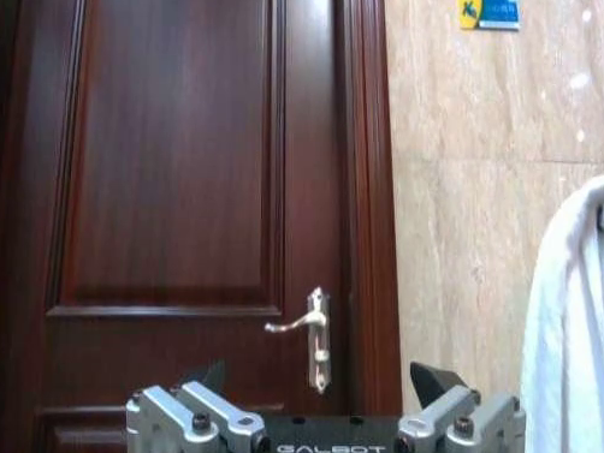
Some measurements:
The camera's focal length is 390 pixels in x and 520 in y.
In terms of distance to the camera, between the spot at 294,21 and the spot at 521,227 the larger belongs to the spot at 294,21.
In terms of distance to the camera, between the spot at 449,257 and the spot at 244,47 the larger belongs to the spot at 244,47.
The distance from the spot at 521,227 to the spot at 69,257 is 0.852 m.
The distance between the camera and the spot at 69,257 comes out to 0.747 m.
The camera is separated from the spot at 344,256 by 0.746 m.
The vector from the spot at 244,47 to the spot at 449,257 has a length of 0.535 m.
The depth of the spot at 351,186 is 0.726 m.
